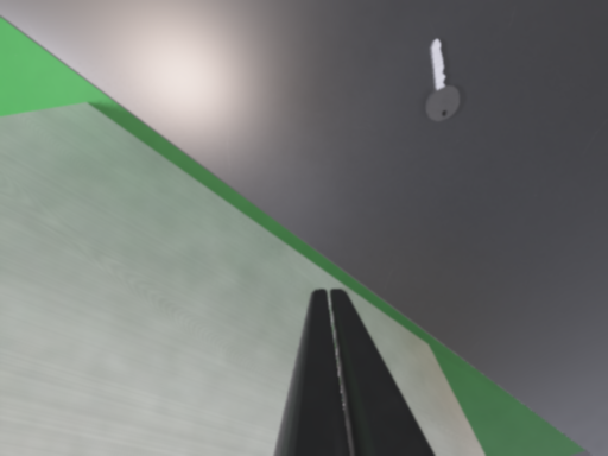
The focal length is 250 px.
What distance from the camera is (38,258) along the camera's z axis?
384 millimetres

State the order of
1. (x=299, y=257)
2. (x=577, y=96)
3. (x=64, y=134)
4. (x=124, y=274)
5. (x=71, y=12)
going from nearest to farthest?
(x=71, y=12) < (x=577, y=96) < (x=124, y=274) < (x=64, y=134) < (x=299, y=257)

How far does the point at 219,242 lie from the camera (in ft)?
2.335

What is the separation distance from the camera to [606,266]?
279 mm

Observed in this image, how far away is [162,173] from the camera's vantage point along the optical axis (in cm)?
73.3

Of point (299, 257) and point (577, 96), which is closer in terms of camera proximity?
point (577, 96)

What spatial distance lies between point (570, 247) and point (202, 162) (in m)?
0.367

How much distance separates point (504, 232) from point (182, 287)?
21.56 inches

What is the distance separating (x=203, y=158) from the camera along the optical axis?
7.49 inches

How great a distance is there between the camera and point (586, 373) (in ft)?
1.349

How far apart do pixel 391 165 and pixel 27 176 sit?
0.623 meters

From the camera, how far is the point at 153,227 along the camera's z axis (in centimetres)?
58.2

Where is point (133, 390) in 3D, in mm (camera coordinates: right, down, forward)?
(-245, 233, 362)

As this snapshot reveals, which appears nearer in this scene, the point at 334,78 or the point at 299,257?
the point at 334,78

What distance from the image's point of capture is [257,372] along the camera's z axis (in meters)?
0.525

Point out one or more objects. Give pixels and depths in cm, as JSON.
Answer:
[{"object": "key", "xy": [441, 92], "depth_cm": 17.2}]

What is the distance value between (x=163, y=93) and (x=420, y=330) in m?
1.544

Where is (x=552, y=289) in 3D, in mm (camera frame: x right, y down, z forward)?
(291, 72, 294)
